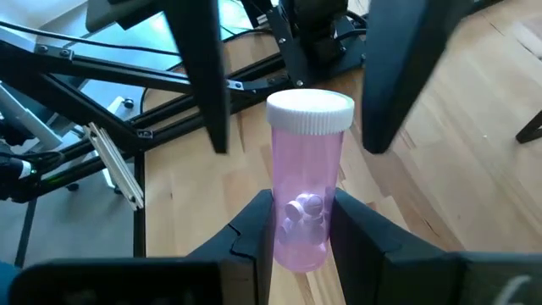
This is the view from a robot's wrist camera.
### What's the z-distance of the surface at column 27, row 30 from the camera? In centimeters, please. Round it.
32cm

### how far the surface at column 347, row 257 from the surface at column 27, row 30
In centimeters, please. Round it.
43cm

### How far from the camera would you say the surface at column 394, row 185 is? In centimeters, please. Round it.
34cm

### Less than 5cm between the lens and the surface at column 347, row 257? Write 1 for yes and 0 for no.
0

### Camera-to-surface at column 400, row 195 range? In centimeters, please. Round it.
34cm

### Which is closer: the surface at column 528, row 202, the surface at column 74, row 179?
the surface at column 528, row 202

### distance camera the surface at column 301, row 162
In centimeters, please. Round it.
9cm

